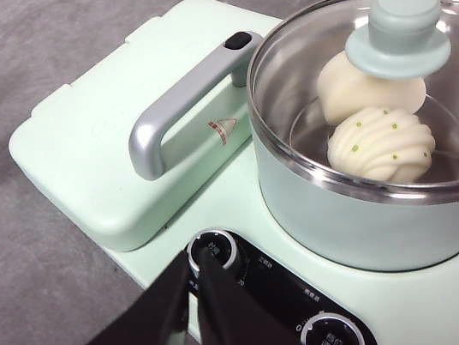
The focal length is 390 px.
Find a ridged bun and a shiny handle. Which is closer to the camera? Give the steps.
Ridged bun: at (380, 144), depth ≈ 21.6 cm
Shiny handle: at (185, 107), depth ≈ 26.4 cm
Compare the depths: 21.6 < 26.4
Closer: ridged bun
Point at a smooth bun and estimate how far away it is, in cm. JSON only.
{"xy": [339, 86], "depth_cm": 25.0}
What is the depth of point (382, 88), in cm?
23.9
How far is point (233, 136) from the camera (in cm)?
30.0
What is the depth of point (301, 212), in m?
0.226
